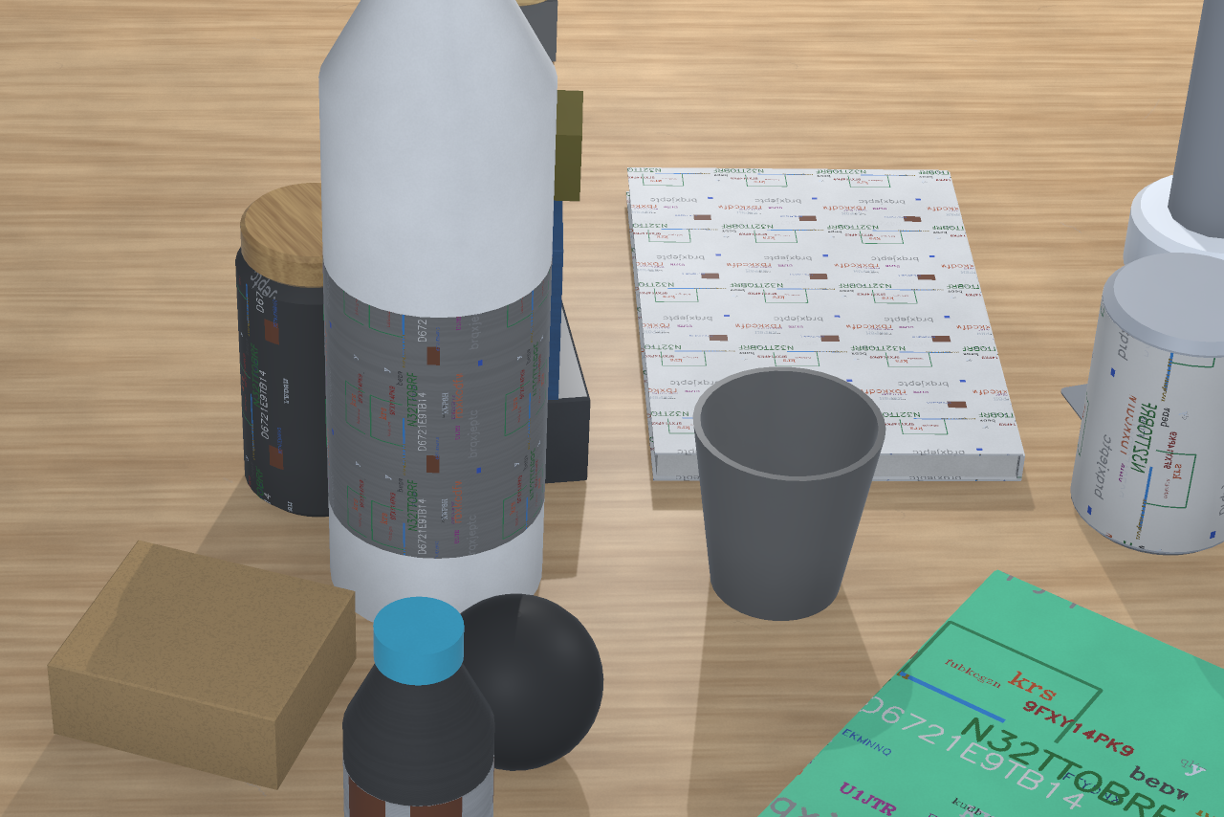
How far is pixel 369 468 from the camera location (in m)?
1.143

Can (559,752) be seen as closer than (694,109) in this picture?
Yes

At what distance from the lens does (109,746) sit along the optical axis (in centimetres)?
112.2

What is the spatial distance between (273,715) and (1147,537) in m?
0.385

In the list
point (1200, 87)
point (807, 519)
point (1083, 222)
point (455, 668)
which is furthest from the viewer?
point (1083, 222)

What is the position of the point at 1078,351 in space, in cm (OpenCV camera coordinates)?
(21.7, -2.6, 136.5)

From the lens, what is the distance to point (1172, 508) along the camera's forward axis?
4.017 ft

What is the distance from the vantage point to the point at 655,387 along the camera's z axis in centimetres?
130.3

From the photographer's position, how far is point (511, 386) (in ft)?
3.692

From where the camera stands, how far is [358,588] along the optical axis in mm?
1185

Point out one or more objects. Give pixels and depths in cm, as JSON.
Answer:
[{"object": "bottle", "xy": [418, 721], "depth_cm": 97.1}, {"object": "can", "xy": [1156, 408], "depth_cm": 119.9}]

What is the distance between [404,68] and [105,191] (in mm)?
437

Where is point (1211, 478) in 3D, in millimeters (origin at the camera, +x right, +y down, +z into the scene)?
(248, 29, 1218)

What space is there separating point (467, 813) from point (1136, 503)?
0.369 m

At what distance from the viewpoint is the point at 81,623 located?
1.126 meters

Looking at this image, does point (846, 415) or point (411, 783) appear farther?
point (846, 415)

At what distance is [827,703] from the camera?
116.0cm

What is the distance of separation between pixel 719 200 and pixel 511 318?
1.132ft
